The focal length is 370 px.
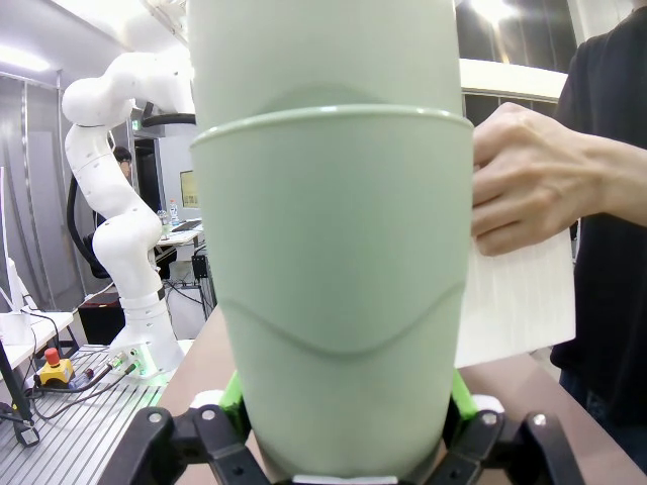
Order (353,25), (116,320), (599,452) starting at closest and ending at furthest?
(353,25) < (599,452) < (116,320)

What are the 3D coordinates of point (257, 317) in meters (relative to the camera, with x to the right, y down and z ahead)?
(-0.012, 0.014, 0.077)

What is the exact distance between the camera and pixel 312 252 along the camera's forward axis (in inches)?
2.65

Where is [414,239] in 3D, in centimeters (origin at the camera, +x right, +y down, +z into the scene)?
(1.9, -0.2, 6.9)

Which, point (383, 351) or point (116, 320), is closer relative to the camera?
point (383, 351)

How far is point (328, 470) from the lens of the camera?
8.6cm

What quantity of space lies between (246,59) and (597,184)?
24.7 centimetres

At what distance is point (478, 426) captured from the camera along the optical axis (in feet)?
0.292

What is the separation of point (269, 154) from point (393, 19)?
0.118 feet

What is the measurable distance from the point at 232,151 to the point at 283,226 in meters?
0.017

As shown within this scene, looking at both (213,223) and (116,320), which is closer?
(213,223)

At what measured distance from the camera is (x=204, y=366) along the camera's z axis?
2.113ft

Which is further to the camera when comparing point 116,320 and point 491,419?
point 116,320

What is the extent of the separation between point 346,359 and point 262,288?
23 mm

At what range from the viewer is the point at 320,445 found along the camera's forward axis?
0.274ft

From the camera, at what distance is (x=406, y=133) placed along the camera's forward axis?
6.3 centimetres

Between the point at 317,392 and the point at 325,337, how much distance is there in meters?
0.015

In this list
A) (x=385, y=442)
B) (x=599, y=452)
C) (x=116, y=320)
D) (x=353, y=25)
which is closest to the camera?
(x=353, y=25)

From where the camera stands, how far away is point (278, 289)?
7.2cm

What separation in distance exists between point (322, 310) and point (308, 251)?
1.2 centimetres

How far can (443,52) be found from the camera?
6.8cm

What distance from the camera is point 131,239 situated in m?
0.873

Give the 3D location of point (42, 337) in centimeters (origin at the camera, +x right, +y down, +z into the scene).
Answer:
(-70.6, 22.4, 76.1)
